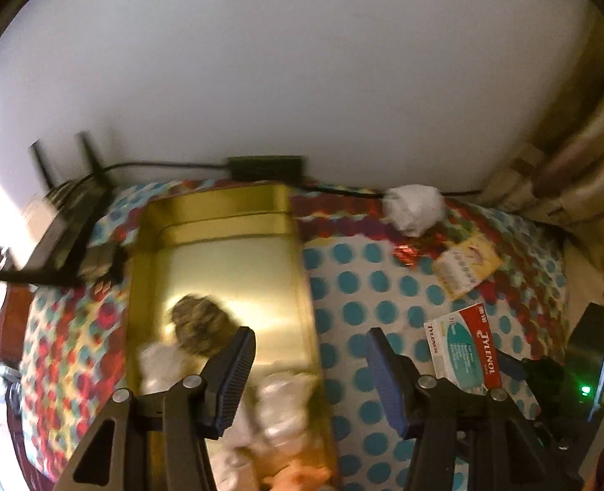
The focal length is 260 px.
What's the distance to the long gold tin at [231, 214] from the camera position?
10.6 inches
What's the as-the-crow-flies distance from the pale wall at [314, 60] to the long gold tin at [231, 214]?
7.2 inches
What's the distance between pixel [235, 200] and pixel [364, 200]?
6.1 inches
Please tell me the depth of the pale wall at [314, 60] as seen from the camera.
7.8 inches
